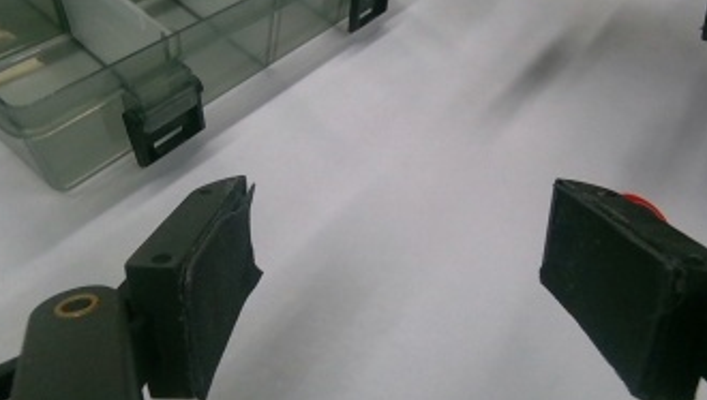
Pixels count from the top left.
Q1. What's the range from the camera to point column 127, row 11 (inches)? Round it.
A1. I'd say 6in.

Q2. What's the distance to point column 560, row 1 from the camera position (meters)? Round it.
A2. Roughly 0.29m from the viewpoint.

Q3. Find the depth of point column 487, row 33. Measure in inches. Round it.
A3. It's 10in away.

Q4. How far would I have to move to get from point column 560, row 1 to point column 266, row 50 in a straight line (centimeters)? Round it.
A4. I'd say 21cm.

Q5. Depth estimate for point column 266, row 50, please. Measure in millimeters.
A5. Maybe 188mm.

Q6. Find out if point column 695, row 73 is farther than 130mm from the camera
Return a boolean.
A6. True

